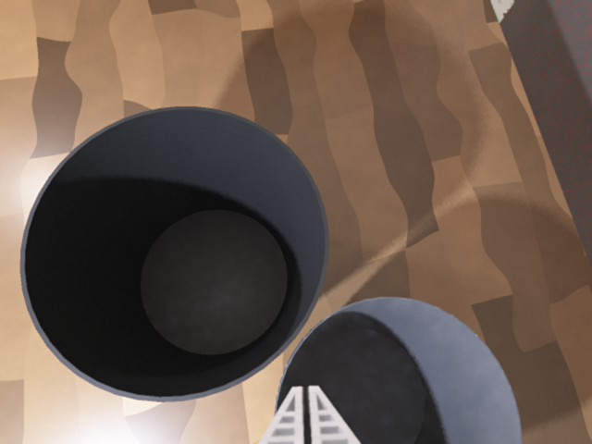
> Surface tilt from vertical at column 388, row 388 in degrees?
90
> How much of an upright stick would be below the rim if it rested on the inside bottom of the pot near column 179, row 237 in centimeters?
16.0
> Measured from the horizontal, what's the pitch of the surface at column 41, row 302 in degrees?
87
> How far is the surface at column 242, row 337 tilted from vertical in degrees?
90
